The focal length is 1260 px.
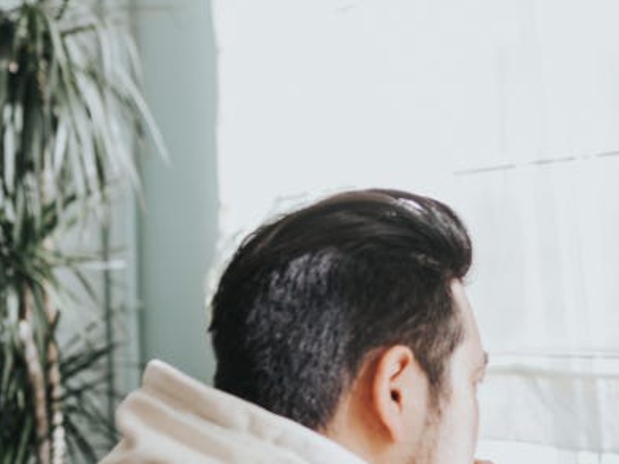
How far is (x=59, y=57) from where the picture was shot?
304 centimetres

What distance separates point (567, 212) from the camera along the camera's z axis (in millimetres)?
2159

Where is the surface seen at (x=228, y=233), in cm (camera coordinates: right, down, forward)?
(-18, 1, 313)

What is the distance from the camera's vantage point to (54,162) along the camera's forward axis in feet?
10.3

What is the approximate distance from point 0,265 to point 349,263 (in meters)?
2.10

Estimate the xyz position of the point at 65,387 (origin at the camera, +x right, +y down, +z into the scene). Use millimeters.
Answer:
(-610, 403, 3387)

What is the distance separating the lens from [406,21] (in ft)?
8.44

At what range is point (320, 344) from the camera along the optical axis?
1035mm

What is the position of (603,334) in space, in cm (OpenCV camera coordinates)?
(49, 17, 208)

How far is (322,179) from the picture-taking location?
284 centimetres

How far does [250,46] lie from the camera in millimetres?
3089

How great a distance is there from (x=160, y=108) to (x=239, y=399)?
2631mm

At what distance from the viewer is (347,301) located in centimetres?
105

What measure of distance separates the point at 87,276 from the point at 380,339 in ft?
8.68

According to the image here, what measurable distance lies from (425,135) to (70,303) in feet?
4.42

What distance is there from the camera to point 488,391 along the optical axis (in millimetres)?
2342

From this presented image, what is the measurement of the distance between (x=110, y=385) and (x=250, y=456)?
263 centimetres

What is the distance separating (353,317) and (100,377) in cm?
256

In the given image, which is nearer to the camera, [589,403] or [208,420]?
[208,420]
